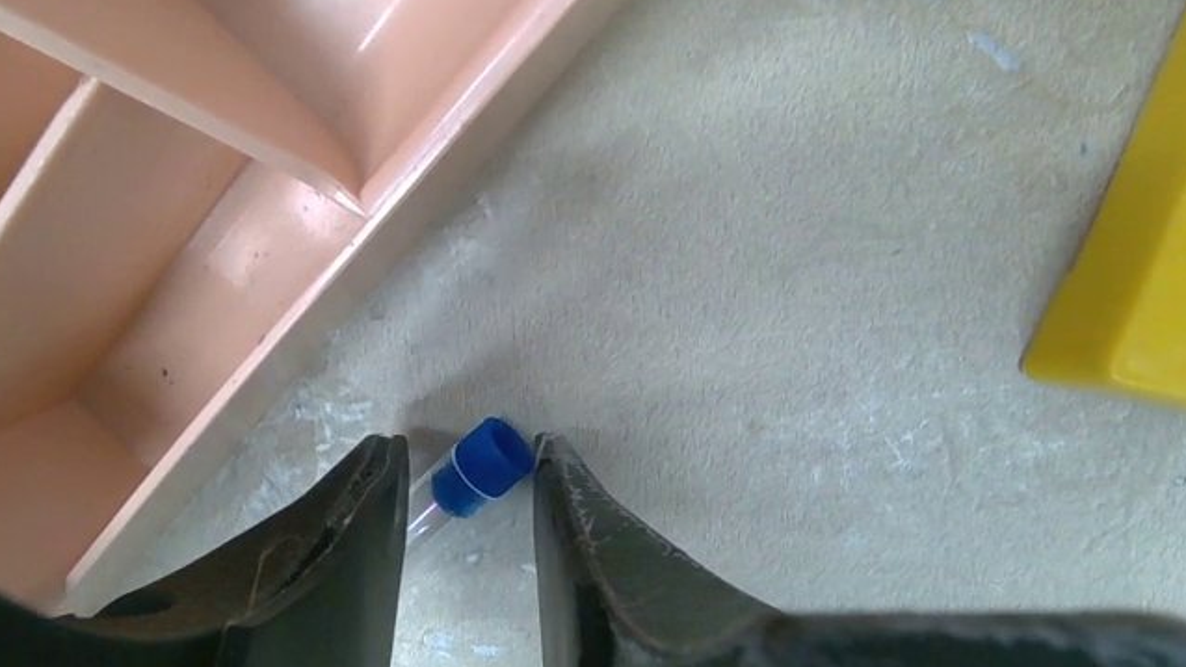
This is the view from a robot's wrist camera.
Estimate the distance from the camera to the cap at pixel column 489, row 463.
a. 14 cm
b. 9 cm
Answer:
a
How far is the peach organizer at pixel column 118, row 95 from where the picture was taken?
a. 9 cm
b. 5 cm
Answer:
a
Quick check: how far is the cap at pixel column 489, row 463 from the peach organizer at pixel column 118, row 95?
a. 4 cm
b. 16 cm
c. 30 cm
d. 8 cm
Answer:
d
Whats the length of the cap at pixel column 489, row 463
No need to be exact.
Answer:
2 cm
